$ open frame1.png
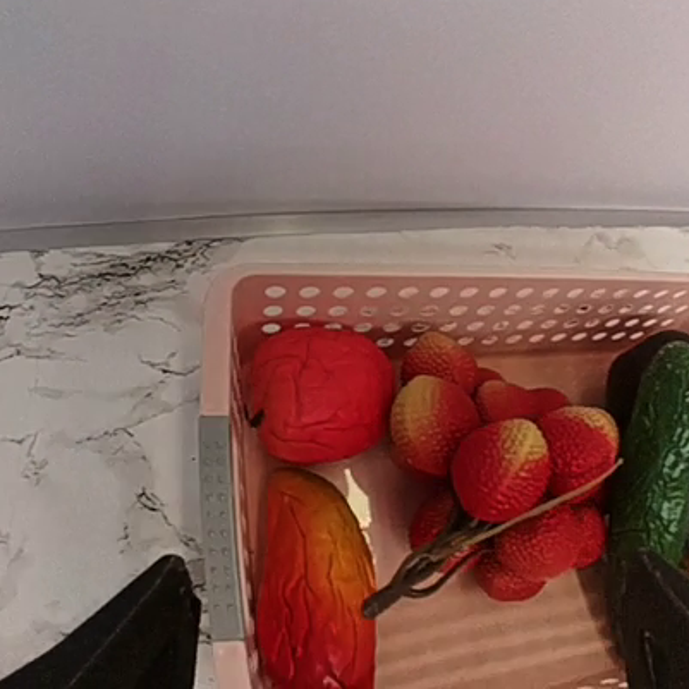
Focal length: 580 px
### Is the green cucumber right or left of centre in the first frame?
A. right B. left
A

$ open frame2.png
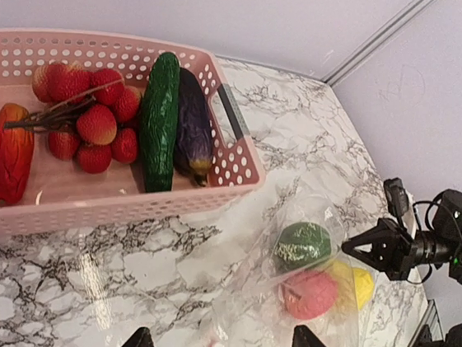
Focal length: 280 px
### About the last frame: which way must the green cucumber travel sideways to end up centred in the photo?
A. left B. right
B

